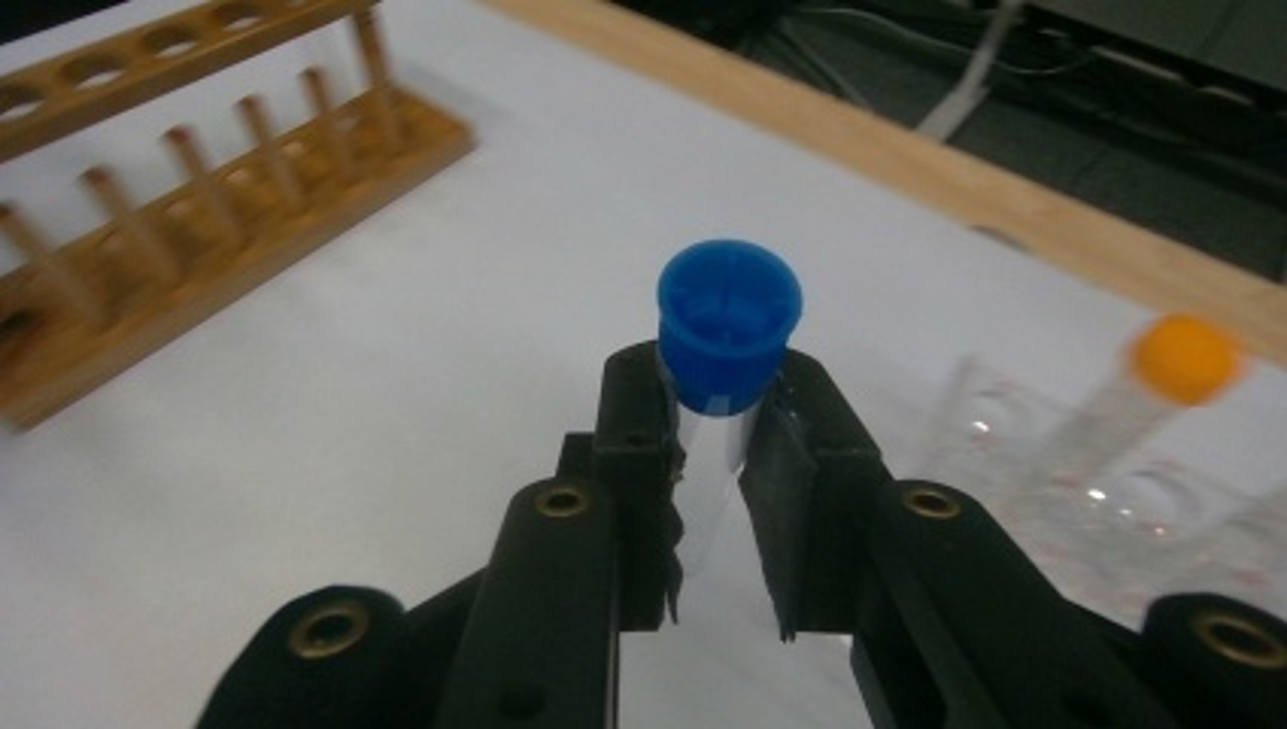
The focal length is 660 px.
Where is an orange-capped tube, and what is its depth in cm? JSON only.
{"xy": [1185, 356], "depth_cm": 15.4}
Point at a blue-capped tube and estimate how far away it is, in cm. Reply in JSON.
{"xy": [723, 323], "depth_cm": 7.6}
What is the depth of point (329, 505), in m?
0.243
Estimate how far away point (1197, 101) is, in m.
1.635
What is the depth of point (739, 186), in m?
0.367
